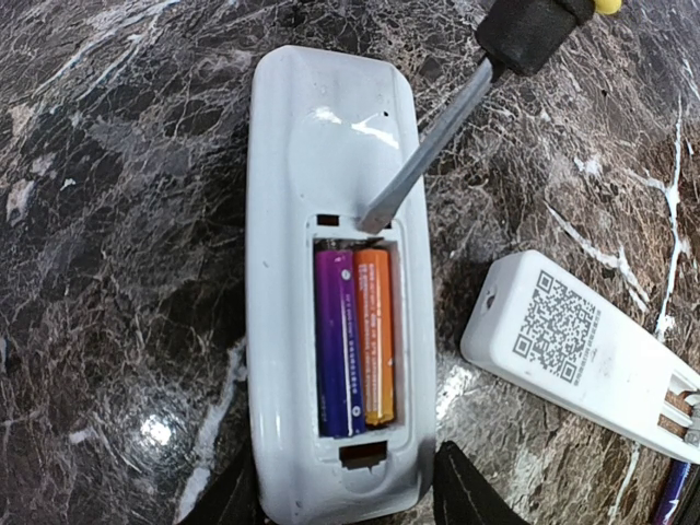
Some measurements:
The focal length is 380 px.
Seen from the camera, is the motion left or right when the hand shifts sideways from where the purple battery at (341, 404) is to where the screwdriver at (521, 33) is?
[1] right
[2] left
1
Scanning the image column by column from right to left, which do you reach first, the purple battery at (341, 404) or the screwdriver at (521, 33)?
[1] the screwdriver
[2] the purple battery
1
If a function returns true when its first argument is nearer the camera, does `check(the purple battery at (341, 404), the screwdriver at (521, 33))` return true?
[1] yes
[2] no
2
Would the purple battery at (341, 404) need a longer hook than the screwdriver at (521, 33) to pull it in to the camera?
[1] yes
[2] no
1
